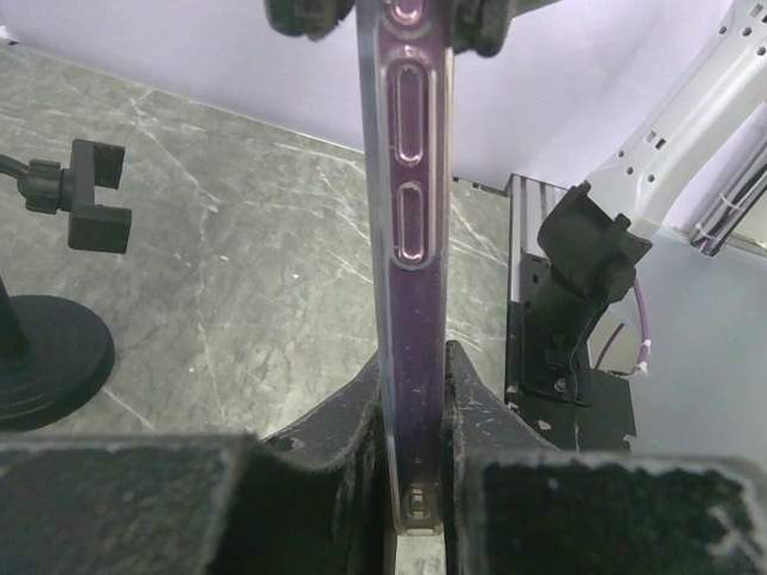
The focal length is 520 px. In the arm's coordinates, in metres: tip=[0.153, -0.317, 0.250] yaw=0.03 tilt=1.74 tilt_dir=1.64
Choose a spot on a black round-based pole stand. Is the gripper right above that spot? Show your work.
Black round-based pole stand: at (19, 394)
Going straight down, the gripper lands: below the picture
Gap right in the picture: about -0.219 m
Gap up in the picture: about 0.101 m
Picture right, in the arm's axes = (cos(yaw), sin(yaw)) = (cos(0.03), sin(0.03)) = (1.000, 0.030)
Picture up, in the arm's axes = (-sin(yaw), cos(yaw)) = (-0.030, 1.000)
Move = gap right * picture right + gap up * picture up = -0.219 * (1.000, 0.030) + 0.101 * (-0.030, 1.000) = (-0.222, 0.094) m
New position = tip + move = (0.153, -0.317) + (-0.222, 0.094) = (-0.069, -0.223) m
Distance to move = sqrt((-0.222)^2 + 0.094^2) = 0.241 m
Lined up (within 0.02 m)? 0.241 >= 0.02, so no
